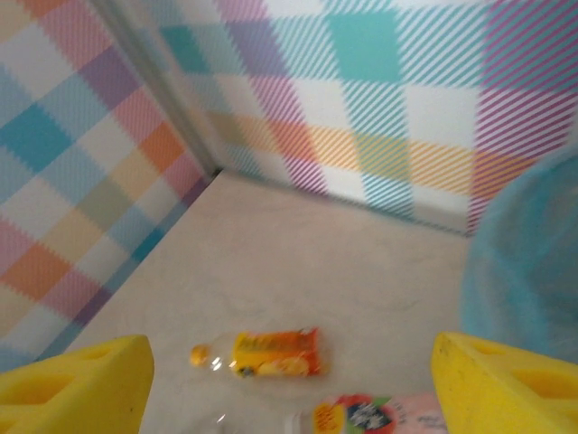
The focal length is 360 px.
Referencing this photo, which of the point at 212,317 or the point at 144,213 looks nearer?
the point at 212,317

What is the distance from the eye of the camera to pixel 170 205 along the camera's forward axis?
85.8cm

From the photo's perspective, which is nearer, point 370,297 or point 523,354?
point 523,354

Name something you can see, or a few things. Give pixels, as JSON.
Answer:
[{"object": "bin", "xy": [528, 262]}]

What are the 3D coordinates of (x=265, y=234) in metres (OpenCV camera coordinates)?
(-0.037, 0.032, 0.693)

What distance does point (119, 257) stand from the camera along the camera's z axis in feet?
2.58

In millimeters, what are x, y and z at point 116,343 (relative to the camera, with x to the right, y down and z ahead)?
(-40, 30, 84)

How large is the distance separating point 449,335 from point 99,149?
74.2 centimetres

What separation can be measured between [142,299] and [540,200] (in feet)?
2.17

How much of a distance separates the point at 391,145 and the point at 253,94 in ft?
0.83

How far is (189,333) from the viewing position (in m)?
0.61

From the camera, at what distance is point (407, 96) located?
440 mm

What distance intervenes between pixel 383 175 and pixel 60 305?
67.3 centimetres

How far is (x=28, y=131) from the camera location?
1.929 feet

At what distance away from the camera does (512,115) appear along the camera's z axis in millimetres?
384

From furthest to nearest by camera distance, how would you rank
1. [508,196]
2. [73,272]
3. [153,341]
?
1. [73,272]
2. [153,341]
3. [508,196]

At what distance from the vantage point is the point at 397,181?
56.9 centimetres

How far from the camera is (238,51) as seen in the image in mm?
548
